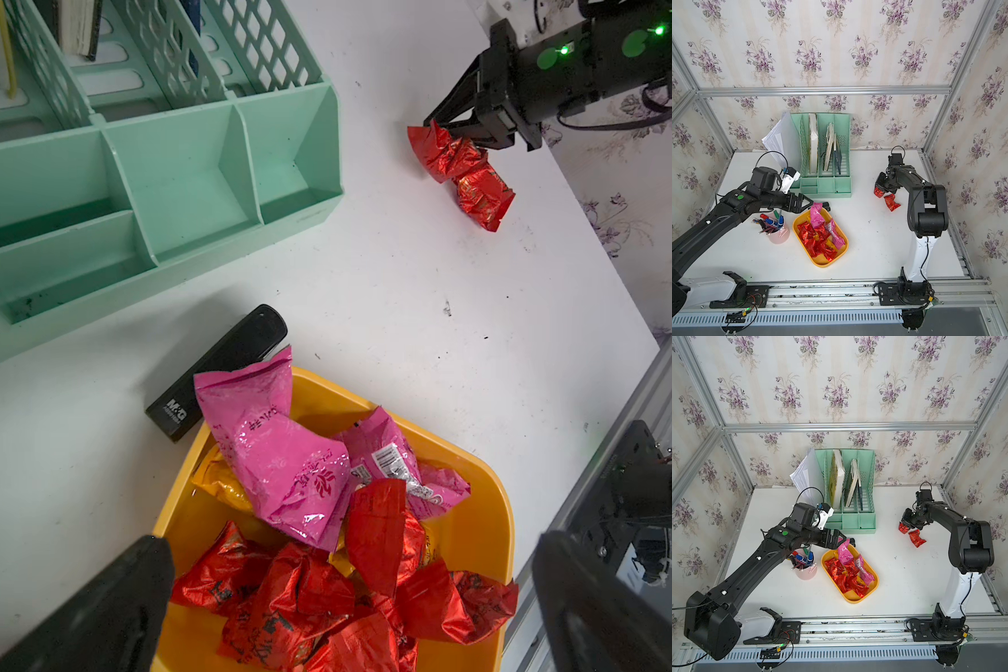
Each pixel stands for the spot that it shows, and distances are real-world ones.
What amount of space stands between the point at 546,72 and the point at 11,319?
0.41 m

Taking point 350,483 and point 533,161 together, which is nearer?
point 350,483

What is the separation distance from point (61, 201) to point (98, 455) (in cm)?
14.9

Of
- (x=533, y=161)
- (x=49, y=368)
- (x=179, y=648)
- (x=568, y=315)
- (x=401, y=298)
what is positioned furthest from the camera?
(x=533, y=161)

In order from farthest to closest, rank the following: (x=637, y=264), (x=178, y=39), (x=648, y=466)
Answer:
(x=637, y=264) > (x=648, y=466) > (x=178, y=39)

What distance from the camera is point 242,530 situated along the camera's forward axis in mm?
257

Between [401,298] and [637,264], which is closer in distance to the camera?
[401,298]

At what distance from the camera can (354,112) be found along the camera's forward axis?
419mm

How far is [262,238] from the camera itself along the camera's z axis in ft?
1.02

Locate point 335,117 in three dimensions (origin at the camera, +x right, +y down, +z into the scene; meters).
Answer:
(0.000, -0.160, 0.301)

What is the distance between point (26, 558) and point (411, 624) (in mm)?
227

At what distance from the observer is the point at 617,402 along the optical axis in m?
0.50

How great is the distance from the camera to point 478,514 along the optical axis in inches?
12.24

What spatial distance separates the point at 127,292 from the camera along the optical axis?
0.839 ft

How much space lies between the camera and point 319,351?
13.16 inches

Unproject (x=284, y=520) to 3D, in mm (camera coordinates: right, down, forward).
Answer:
(-29, 100, 225)

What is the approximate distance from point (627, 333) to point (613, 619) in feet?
2.03

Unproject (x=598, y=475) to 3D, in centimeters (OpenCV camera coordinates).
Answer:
(31.1, 15.5, 44.0)

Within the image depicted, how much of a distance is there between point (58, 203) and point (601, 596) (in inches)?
12.01

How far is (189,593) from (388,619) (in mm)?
117

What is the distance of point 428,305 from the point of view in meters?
0.40

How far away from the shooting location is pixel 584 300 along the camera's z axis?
521 mm

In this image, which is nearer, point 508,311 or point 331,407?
point 331,407
